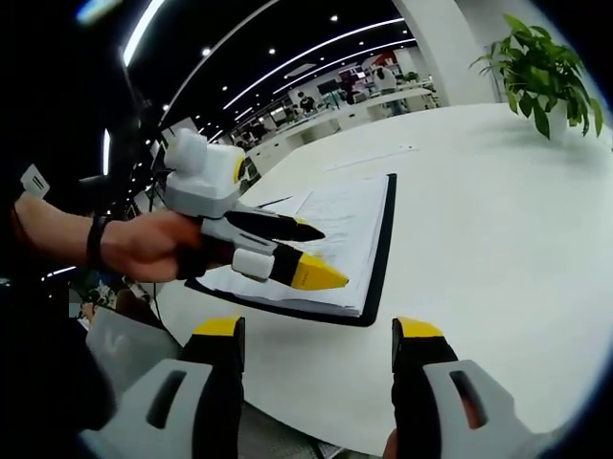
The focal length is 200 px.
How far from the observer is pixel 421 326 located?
8.4cm

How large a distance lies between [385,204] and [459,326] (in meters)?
0.23

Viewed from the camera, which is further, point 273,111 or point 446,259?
point 273,111

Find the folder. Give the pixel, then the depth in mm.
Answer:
(369, 249), 246 mm

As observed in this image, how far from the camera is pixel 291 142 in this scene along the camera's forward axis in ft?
8.78

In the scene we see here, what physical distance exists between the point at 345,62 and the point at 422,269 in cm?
685.1

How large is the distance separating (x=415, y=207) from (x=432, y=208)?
0.092 feet

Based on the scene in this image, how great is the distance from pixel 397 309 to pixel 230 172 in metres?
0.20

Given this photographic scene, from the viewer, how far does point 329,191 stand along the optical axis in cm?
43.7

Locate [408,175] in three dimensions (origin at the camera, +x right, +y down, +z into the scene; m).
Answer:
(0.188, -0.118, 0.362)

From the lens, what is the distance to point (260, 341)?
0.717 ft

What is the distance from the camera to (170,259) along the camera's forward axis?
0.519 feet

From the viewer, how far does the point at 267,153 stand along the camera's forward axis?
2742mm

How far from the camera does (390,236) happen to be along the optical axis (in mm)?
260

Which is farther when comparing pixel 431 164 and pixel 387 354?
pixel 431 164

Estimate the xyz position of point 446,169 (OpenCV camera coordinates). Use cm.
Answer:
(25.6, -12.5, 31.6)

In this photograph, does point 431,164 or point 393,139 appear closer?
point 431,164

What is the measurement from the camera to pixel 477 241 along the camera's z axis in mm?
182
